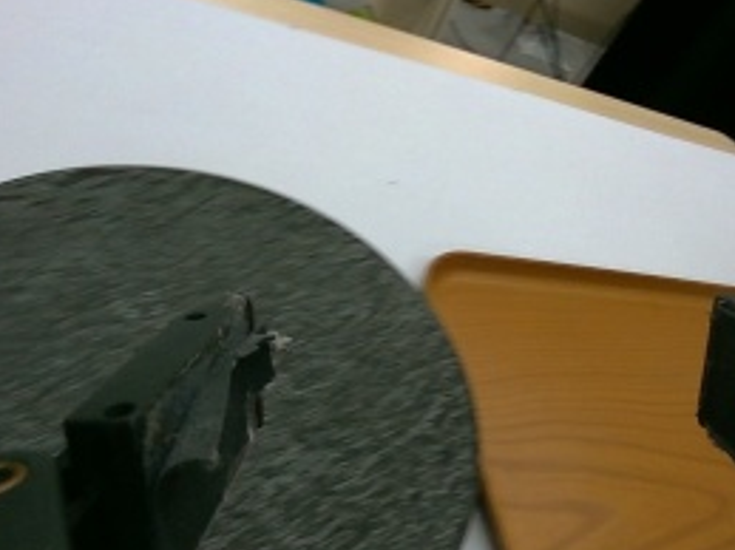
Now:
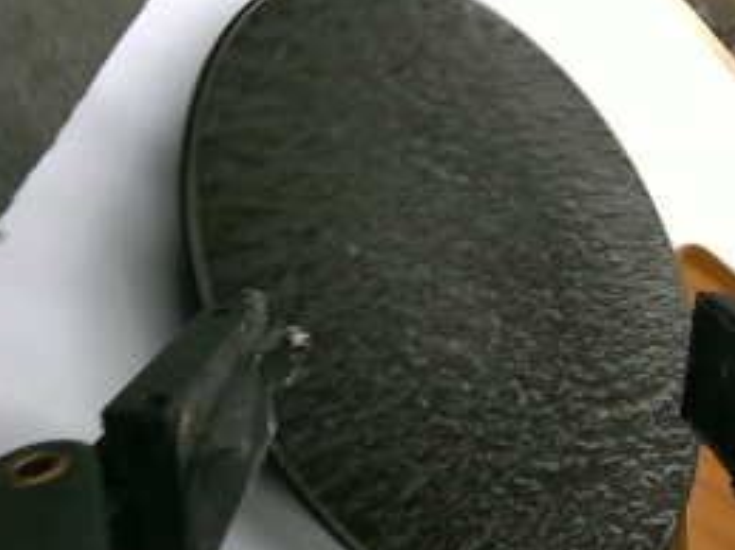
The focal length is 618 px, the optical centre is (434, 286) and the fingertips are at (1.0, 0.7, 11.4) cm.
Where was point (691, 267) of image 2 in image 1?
[456, 273]
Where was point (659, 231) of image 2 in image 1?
[387, 266]
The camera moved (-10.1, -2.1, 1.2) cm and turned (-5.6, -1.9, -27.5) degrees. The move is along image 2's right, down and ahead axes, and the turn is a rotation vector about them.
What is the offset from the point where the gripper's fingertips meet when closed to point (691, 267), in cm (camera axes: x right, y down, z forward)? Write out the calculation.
Same point in image 1: (456, 273)
Lens distortion: small
Corrected for the turn = (456, 273) rotated by (5.6, 1.9, 27.5) degrees = (494, 231)
Parallax in x = 494 - 691 = -197 px
Pixels from centre = 494 - 434 = 60 px
Depth = (focal length × move right - pixels from centre × move ahead) / parallax = (618 × (-10.1) - 60 × 1.2) / (-197) = (-6241.8 - 72) / (-197) = -6313.8 / (-197) = 32.0 cm
Right of the camera = (x - centre x) × depth / focal length = (691 - 434) × 32.0 / 618 = 13.3 cm
Down from the camera = (y - centre y) × depth / focal length = (267 - 286) × 32.0 / 618 = -1.0 cm
From the fingertips = (right, down, depth) - fingertips = (13.3, -1.0, 32.0) - (1.0, 0.7, 11.4) = (12.3, -1.7, 20.6) cm
Would the fingertips close on that exact spot? no
